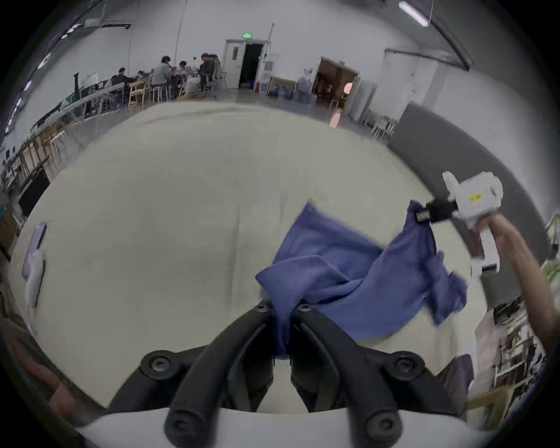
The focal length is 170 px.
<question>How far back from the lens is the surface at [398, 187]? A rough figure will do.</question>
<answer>24 in</answer>
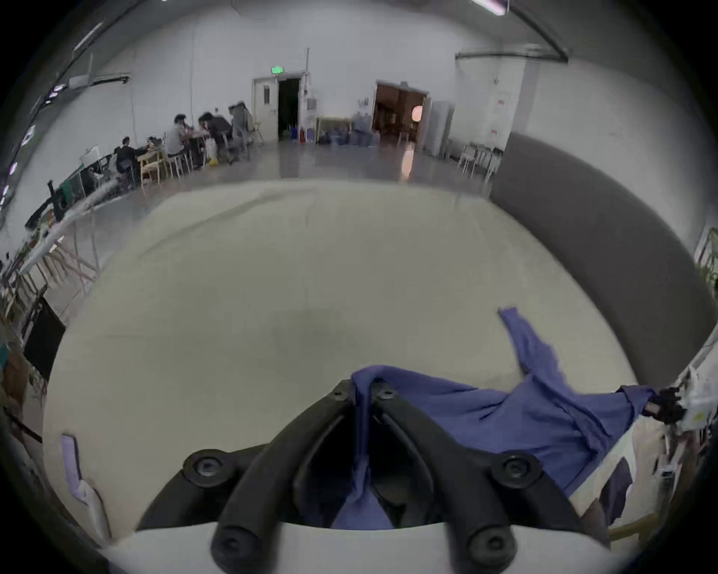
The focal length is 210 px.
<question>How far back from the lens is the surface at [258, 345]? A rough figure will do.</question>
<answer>13 in</answer>
